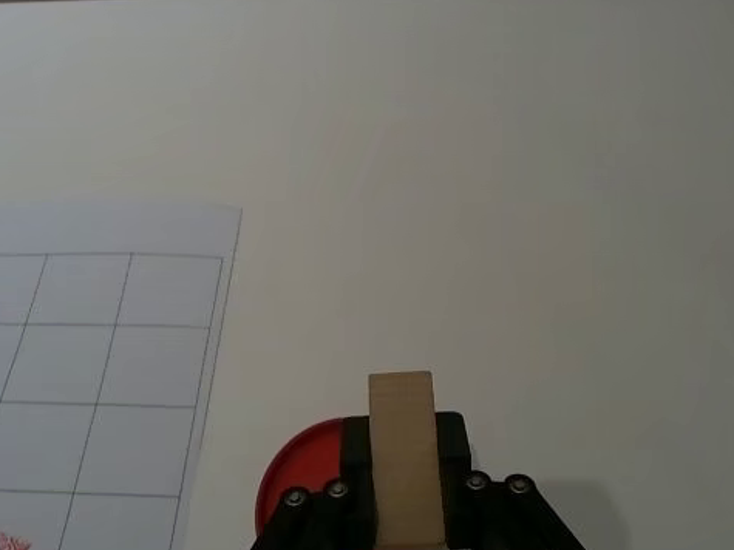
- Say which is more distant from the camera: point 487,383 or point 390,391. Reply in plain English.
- Point 487,383 is farther.
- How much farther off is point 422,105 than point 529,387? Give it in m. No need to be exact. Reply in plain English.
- The gap is 0.06 m.
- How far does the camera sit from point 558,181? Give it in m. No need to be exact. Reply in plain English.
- The camera is 0.29 m from point 558,181.
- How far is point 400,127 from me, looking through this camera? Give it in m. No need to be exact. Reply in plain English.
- 0.30 m or so.
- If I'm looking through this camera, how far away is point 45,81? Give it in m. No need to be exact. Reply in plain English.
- Depth: 0.33 m.
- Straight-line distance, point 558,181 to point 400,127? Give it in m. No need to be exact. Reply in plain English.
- roughly 0.08 m
